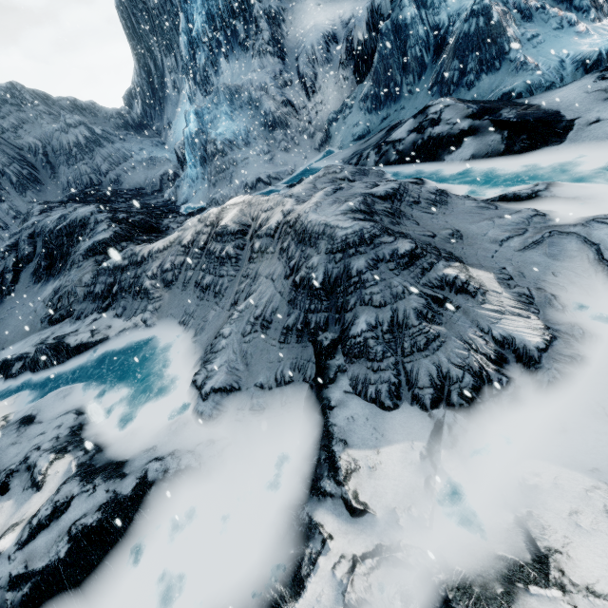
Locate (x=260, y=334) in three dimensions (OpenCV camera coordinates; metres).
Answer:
(-0.80, 0.57, 5.61)

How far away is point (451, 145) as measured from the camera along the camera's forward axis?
9.38 metres

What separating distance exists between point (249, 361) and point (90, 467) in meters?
2.98

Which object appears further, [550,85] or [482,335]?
[550,85]

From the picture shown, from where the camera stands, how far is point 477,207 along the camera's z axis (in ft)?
21.2

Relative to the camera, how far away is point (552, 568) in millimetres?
2367

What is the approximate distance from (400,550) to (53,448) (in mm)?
5916

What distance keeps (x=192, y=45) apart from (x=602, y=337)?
1237 inches

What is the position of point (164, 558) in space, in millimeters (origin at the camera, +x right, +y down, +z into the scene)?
(-1748, 3192, 3818)

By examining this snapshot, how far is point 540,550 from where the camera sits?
2.52m

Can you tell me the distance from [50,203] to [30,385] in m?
17.1

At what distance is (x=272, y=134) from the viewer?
1653cm

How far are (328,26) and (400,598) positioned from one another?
981 inches

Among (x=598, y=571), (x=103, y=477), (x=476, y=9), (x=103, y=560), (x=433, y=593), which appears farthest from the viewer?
(x=476, y=9)

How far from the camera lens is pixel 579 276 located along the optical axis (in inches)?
177

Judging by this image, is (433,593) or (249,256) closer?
(433,593)

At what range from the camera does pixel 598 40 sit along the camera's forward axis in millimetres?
10719

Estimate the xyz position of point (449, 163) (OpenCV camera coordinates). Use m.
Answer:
(4.44, -4.26, 9.25)

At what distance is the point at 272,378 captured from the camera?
5.00m

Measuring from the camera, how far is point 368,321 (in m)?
4.45

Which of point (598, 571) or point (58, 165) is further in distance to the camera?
point (58, 165)

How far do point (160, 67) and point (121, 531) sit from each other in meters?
41.8

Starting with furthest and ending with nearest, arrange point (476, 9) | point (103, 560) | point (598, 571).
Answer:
1. point (476, 9)
2. point (103, 560)
3. point (598, 571)
